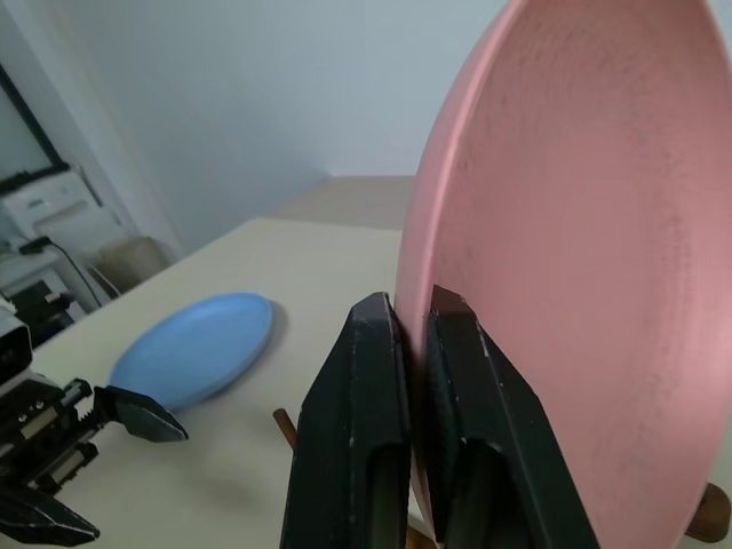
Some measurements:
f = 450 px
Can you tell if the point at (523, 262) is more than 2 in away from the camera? yes
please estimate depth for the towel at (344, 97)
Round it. not visible
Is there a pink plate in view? yes
